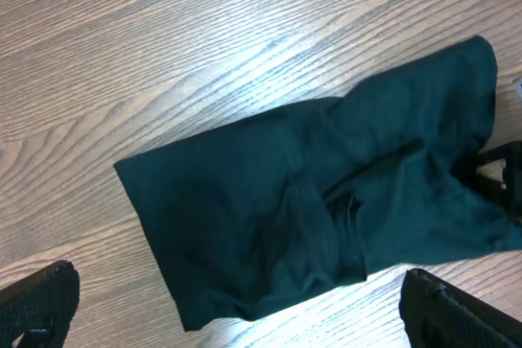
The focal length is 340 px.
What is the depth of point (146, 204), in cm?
37.3
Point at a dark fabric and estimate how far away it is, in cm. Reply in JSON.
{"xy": [309, 195], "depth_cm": 37.2}
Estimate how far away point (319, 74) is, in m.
0.373
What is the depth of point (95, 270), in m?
0.384
